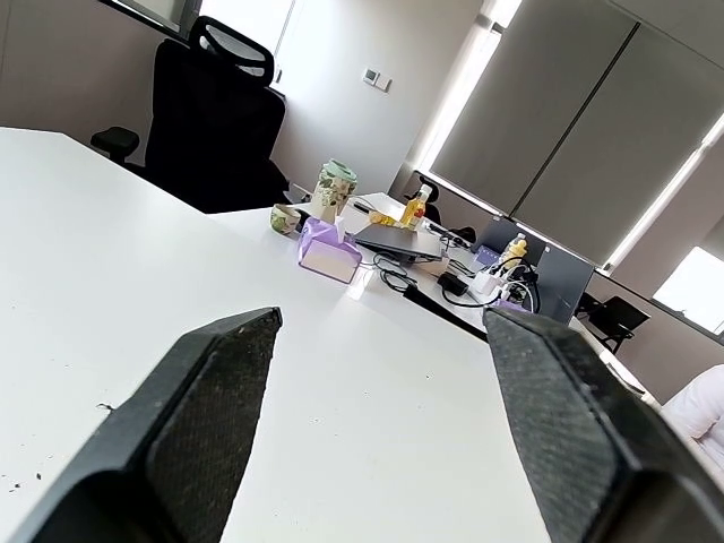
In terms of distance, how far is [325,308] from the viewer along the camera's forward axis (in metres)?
0.488

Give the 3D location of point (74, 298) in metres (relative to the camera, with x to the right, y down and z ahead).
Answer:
(-0.249, 0.004, 0.285)

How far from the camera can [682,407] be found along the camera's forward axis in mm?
1023

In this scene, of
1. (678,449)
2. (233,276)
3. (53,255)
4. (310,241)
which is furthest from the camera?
(310,241)

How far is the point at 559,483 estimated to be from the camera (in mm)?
62

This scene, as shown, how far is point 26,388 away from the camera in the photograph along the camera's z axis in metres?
0.208

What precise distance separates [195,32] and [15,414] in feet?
5.080

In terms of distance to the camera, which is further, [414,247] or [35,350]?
[414,247]

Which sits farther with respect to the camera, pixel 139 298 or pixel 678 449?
pixel 139 298

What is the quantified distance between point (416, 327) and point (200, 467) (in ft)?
1.780

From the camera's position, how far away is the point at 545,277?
3.338 feet

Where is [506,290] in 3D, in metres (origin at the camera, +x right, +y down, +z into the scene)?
(0.356, -0.010, 0.925)

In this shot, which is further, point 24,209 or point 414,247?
point 414,247

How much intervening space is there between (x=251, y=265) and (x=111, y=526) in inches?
18.46

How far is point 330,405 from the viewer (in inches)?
12.84

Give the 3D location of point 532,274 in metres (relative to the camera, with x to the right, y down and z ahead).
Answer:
(0.433, -0.053, 0.943)

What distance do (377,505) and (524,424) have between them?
9.01 inches

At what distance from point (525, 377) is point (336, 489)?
227 millimetres

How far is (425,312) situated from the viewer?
2.231 feet

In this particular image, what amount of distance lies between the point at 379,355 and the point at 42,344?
32.1 cm

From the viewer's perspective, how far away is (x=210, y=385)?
6.4 centimetres

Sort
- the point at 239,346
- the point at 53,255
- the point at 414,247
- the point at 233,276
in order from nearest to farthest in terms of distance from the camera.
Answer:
the point at 239,346 → the point at 53,255 → the point at 233,276 → the point at 414,247

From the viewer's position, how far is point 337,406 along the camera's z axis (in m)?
0.329
